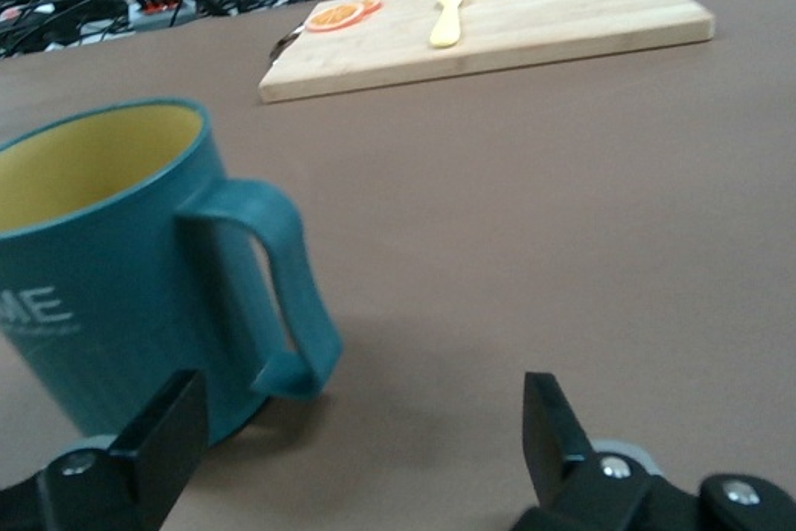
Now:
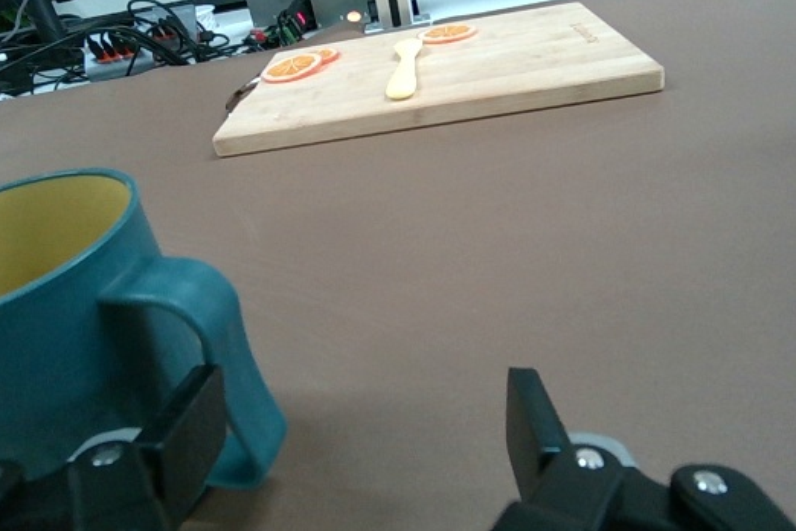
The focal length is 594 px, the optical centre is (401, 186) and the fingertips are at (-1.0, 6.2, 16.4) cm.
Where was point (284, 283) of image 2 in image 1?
[332, 221]
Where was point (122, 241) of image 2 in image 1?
[195, 163]
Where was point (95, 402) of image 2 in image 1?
[171, 308]
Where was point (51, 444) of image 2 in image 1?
[136, 342]
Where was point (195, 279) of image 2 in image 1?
[265, 199]
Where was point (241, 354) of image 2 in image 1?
[304, 273]
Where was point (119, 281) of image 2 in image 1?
[194, 198]
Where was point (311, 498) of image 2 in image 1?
[363, 412]
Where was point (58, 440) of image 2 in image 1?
[142, 338]
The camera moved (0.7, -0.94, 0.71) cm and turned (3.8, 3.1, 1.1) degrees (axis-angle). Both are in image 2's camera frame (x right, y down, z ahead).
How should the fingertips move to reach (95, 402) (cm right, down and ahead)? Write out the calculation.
Same point in image 1: (171, 308)
Lens distortion: small
With the camera's turn undone = (171, 308) rotated by (-3.8, -3.1, -1.1) degrees = (132, 358)
Shift in y = 358 - 402 = -44 px
Pixels from centre = 358 - 186 = 172 px
Depth = (focal length * move down - pixels from centre * move ahead) / shift = (594 * (-0.94) - 172 * 0.71) / (-44) = (-558.36 - 122.12) / (-44) = -680.48 / (-44) = 15.5 cm
Right of the camera = (x - centre x) * depth / focal length = (95 - 401) * 15.5 / 594 = -8.0 cm
Down from the camera = (y - centre y) * depth / focal length = (402 - 186) * 15.5 / 594 = 5.6 cm
From the fingertips = (right, down, depth) - fingertips = (-8.0, 5.6, 15.5) - (-1.0, 6.2, 16.4) = (-7.0, -0.6, -0.9) cm
Between the fingers? no
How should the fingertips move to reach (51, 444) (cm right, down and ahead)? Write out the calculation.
Same point in image 1: (136, 342)
Lens distortion: small
With the camera's turn undone = (136, 342) rotated by (-3.8, -3.1, -1.1) degrees = (94, 395)
Shift in y = 395 - 444 = -49 px
Pixels from centre = 395 - 186 = 209 px
Depth = (focal length * move down - pixels from centre * move ahead) / shift = (594 * (-0.94) - 209 * 0.71) / (-49) = (-558.36 - 148.39) / (-49) = -706.75 / (-49) = 14.4 cm
Right of the camera = (x - centre x) * depth / focal length = (51 - 401) * 14.4 / 594 = -8.5 cm
Down from the camera = (y - centre y) * depth / focal length = (444 - 186) * 14.4 / 594 = 6.3 cm
From the fingertips = (right, down, depth) - fingertips = (-8.5, 6.3, 14.4) - (-1.0, 6.2, 16.4) = (-7.5, 0.1, -2.0) cm
Between the fingers? no
